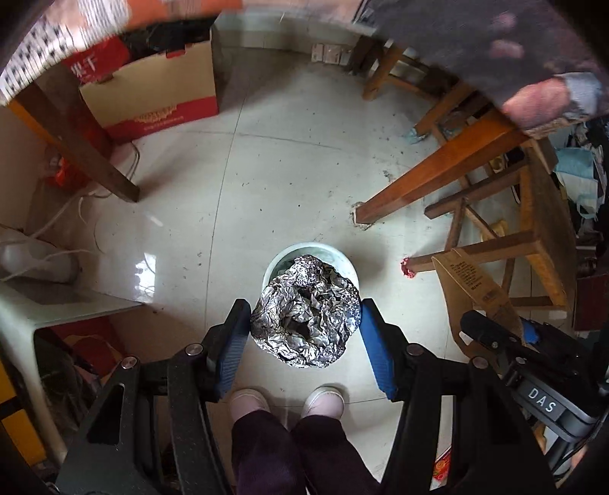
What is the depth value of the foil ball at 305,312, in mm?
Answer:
106 millimetres.
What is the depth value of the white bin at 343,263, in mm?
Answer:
453 millimetres.
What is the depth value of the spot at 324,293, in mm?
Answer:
109 millimetres.
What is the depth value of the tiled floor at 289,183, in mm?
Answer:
632 millimetres.
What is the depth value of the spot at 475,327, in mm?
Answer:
118 millimetres.
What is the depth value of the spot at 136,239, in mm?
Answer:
519 millimetres.
